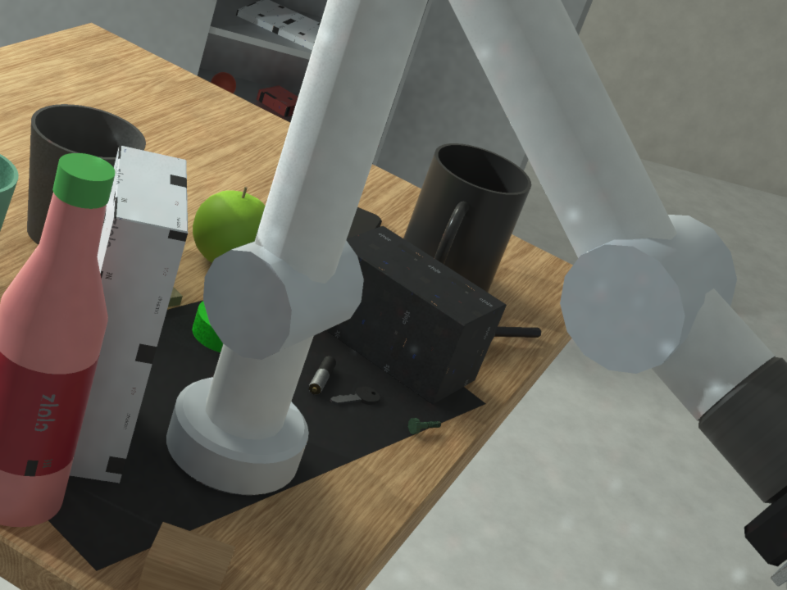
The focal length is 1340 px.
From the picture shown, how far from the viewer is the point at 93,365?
76.7cm

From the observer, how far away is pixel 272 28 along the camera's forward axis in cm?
285.0

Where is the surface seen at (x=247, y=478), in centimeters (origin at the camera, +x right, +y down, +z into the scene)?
(-9.6, 12.0, 87.9)

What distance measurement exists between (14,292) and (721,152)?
361.4 centimetres

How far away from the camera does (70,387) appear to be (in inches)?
29.88

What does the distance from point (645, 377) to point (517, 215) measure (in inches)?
71.21

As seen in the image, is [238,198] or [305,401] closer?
[305,401]

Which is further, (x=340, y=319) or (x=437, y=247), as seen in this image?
(x=437, y=247)

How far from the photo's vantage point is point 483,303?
1.059 m

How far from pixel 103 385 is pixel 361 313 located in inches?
11.75

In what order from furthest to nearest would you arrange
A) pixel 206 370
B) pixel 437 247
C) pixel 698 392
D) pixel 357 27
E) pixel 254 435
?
pixel 437 247
pixel 206 370
pixel 254 435
pixel 357 27
pixel 698 392

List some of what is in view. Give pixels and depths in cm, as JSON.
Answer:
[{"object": "bolt", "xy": [418, 425], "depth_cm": 100.8}, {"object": "box", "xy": [132, 301], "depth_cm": 79.1}]

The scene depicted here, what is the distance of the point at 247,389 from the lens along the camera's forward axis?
86.7 centimetres

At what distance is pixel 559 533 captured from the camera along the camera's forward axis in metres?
2.351

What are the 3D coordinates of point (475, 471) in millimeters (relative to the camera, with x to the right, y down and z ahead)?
(149, 320, 2431)

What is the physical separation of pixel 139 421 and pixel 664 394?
2115 millimetres

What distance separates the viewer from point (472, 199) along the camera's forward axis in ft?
3.817

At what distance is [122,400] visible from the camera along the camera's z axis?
82.8 cm
